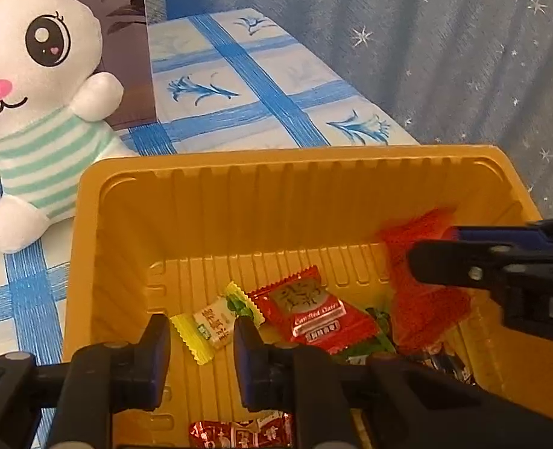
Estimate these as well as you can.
Q: Point (14, 433) is less than 30 millimetres from camera, true? (Y/N)
A: N
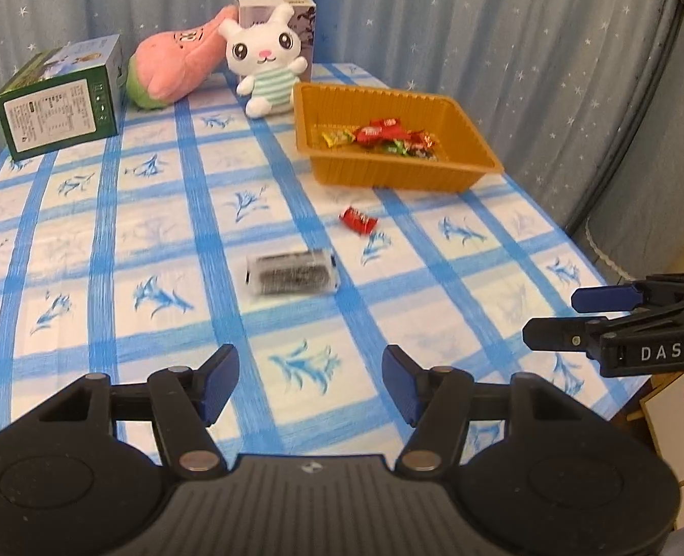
Q: Point (206, 116) is less than 400 millimetres from camera, true? (Y/N)
A: N
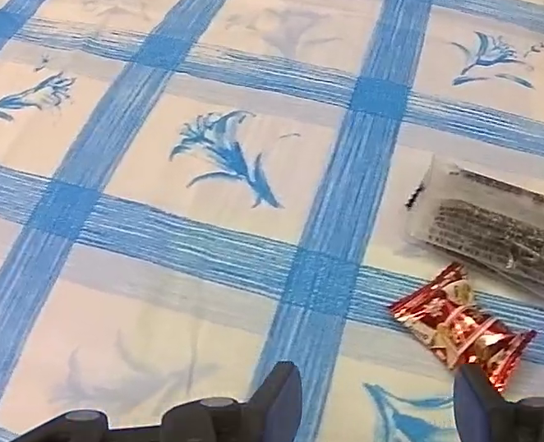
Q: Point (541, 441) is less than 100 millimetres from camera, true? (Y/N)
A: Y
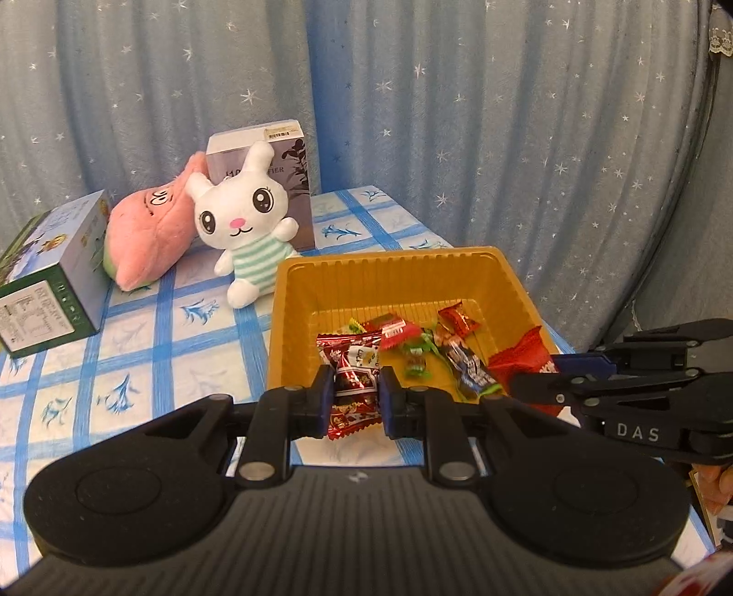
Q: Point (222, 82) is less than 1000 millimetres from camera, true? (Y/N)
A: Y
